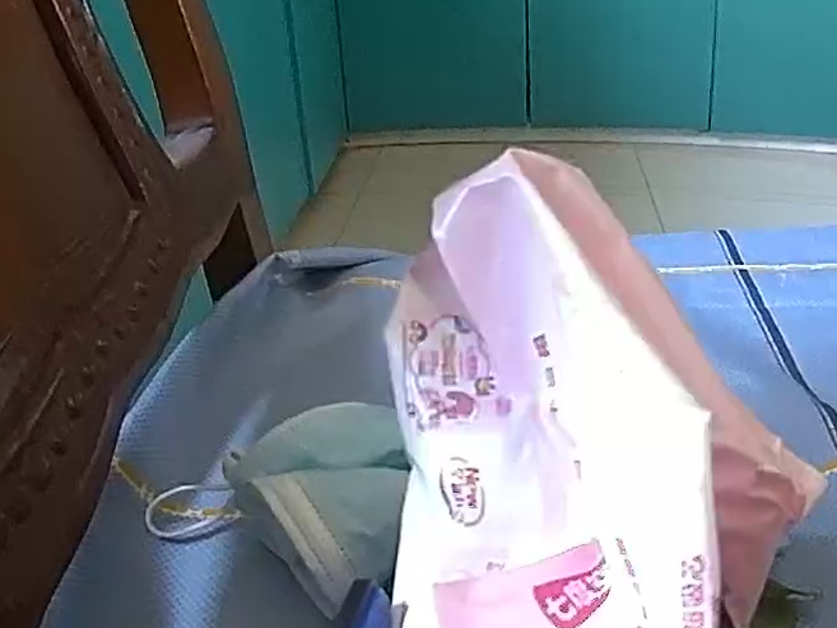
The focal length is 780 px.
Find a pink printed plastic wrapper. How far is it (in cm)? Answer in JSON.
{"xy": [593, 497], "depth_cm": 10.8}
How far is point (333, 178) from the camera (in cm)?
158.1
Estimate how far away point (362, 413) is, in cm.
24.3
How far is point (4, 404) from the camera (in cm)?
16.1
